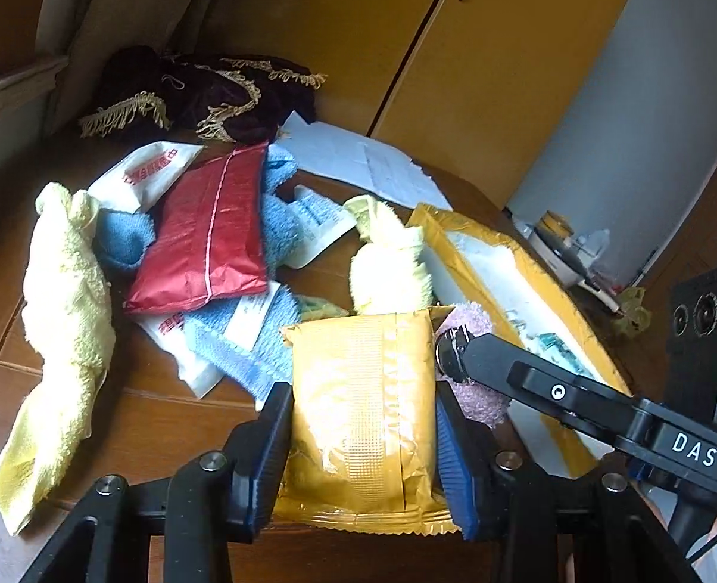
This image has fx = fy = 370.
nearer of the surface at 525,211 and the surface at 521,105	surface at 521,105
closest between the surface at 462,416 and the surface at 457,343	surface at 462,416
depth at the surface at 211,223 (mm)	194
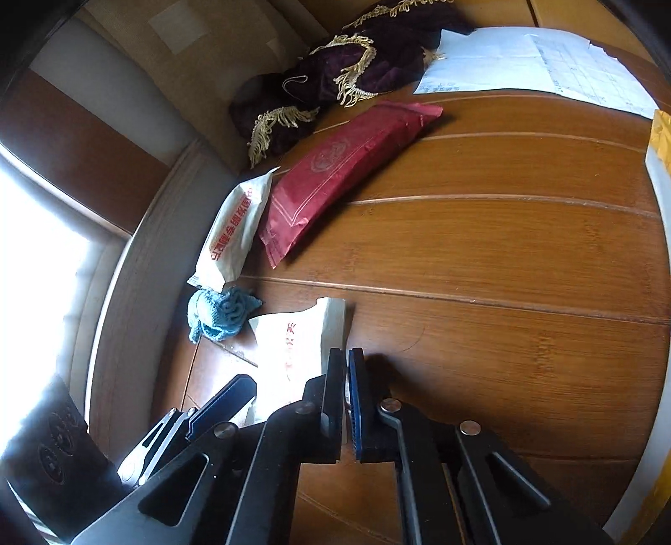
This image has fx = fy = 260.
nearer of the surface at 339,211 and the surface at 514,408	surface at 514,408
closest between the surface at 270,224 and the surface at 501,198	surface at 501,198
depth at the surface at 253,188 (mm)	211
